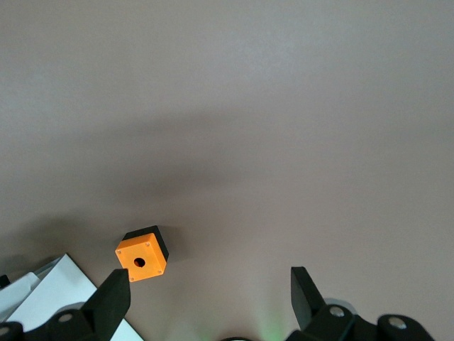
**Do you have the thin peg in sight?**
no

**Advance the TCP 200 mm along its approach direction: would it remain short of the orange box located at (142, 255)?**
yes

